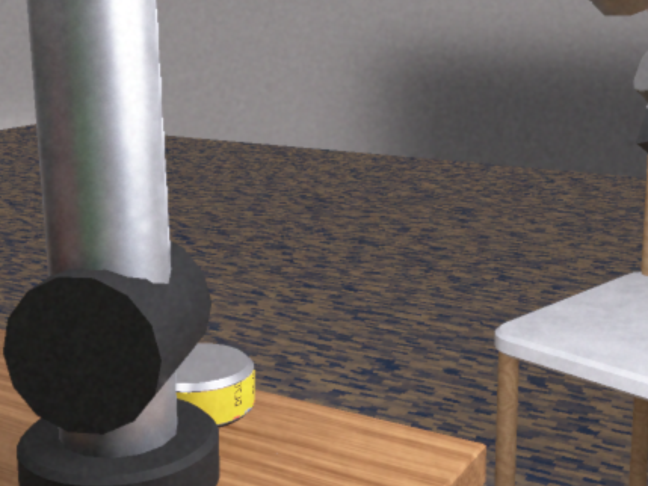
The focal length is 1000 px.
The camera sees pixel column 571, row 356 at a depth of 127.5 cm.
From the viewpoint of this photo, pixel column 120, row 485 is 55.7 cm away.
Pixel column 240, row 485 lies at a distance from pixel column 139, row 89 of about 25.0 cm.
